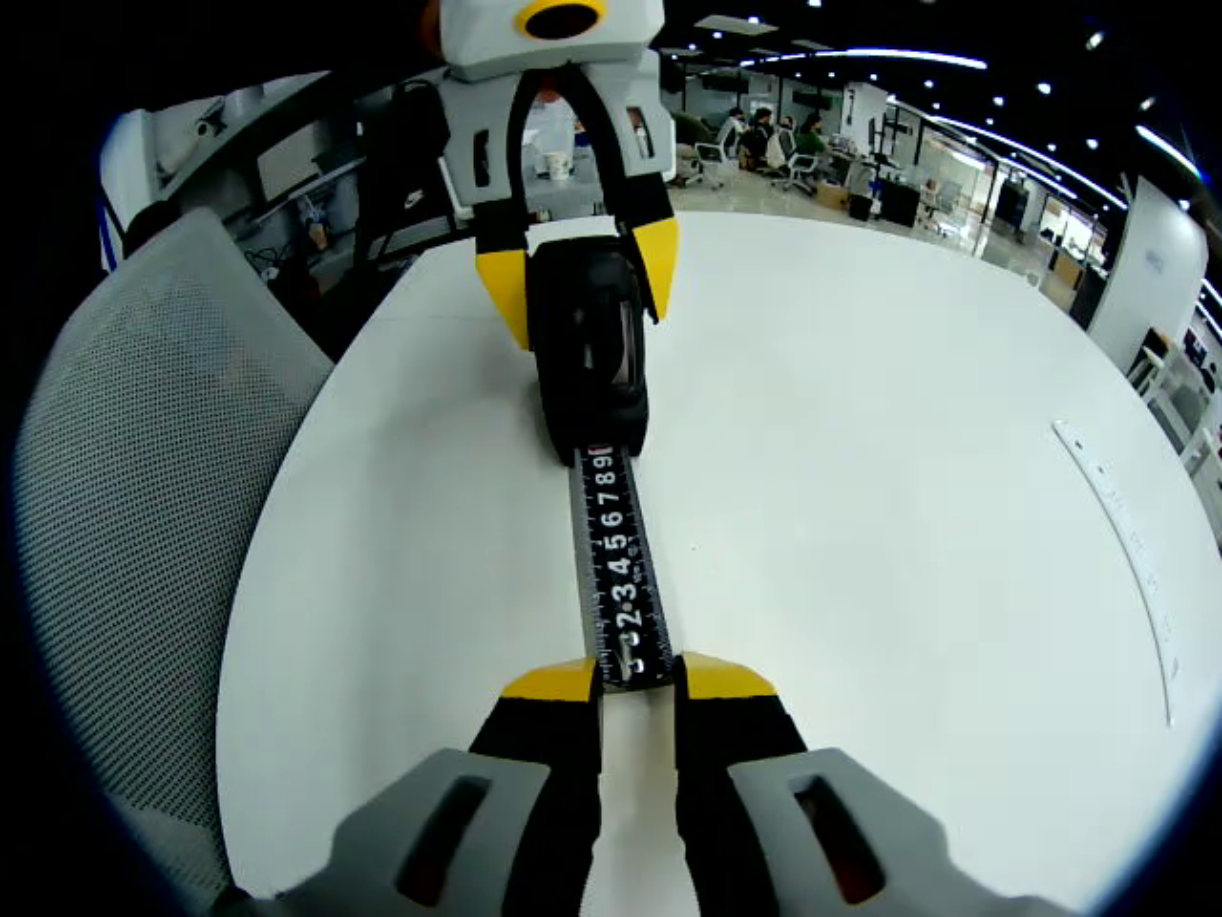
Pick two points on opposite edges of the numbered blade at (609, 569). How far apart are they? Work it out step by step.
True size ≈ 2.5 cm
Edge pixels: (580, 576), (649, 560)
Apparent size = √((649 − 580)² + (576 − 560)²) = 71 px
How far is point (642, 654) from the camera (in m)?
0.117
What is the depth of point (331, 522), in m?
0.165
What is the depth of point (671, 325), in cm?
25.9
